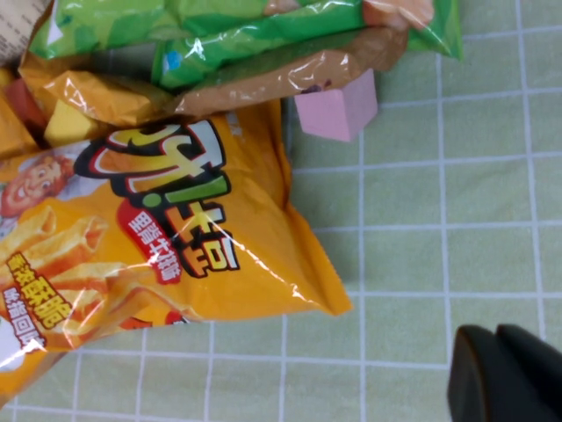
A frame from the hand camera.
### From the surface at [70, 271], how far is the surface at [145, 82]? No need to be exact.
Straight-line distance, the surface at [70, 271] to the surface at [145, 82]: 15 cm.

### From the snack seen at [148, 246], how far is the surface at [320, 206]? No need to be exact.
Straight-line distance, the snack seen at [148, 246] to the surface at [320, 206]: 12 cm.

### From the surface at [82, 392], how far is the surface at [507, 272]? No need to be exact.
Straight-line distance, the surface at [82, 392] to the surface at [507, 272]: 28 cm.

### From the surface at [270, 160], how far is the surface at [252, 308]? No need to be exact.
Straight-line distance, the surface at [270, 160] to the surface at [252, 308]: 9 cm.

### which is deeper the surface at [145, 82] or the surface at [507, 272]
Depth comparison of the surface at [145, 82] and the surface at [507, 272]: the farther is the surface at [145, 82].

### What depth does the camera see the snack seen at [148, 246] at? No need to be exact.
The z-distance from the camera to the snack seen at [148, 246] is 27 cm.

